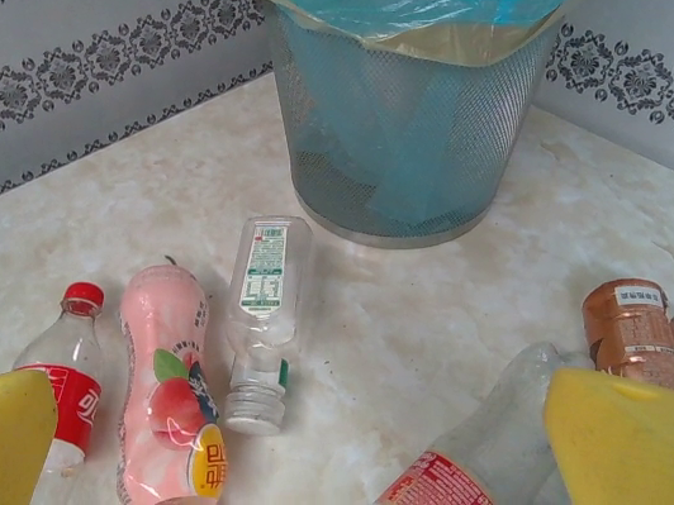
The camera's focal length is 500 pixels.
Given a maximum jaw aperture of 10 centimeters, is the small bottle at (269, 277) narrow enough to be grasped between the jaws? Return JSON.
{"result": true}
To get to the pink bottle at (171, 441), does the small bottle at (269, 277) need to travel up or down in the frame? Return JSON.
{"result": "down"}
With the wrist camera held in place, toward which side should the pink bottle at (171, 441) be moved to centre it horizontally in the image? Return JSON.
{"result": "right"}
